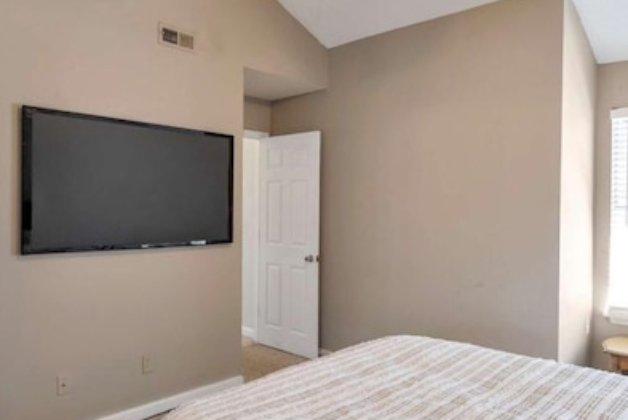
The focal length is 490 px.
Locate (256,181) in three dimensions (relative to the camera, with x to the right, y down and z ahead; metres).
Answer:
(-0.59, -0.30, 4.99)

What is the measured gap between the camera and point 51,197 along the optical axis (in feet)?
8.63

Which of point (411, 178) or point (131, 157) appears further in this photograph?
point (411, 178)

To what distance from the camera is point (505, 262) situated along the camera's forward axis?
3.29 meters

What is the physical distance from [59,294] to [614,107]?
392cm

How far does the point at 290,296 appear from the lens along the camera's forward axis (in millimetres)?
4546

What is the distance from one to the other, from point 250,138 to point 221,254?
166 centimetres

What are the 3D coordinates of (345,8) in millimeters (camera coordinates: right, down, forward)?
(246, -1568, 3790)

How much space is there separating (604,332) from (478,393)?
7.82ft

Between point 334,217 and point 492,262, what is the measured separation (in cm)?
146

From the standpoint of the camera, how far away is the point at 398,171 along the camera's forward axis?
3872mm

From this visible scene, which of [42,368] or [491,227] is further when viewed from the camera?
[491,227]

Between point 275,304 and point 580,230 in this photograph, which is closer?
point 580,230

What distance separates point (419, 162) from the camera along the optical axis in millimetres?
3744

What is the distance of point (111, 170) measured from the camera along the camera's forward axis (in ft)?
9.43

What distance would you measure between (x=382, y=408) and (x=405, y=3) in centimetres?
294

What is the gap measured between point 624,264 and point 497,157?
1.27 m

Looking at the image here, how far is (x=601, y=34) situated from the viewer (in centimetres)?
336

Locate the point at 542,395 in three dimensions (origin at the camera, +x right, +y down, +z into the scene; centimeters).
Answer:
(84, 68, 180)

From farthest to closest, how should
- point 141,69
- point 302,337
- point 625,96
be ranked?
point 302,337
point 625,96
point 141,69

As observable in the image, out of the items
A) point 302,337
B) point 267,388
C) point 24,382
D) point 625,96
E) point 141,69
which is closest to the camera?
point 267,388

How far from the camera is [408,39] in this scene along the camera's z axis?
3.79 meters

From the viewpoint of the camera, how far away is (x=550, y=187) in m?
3.11
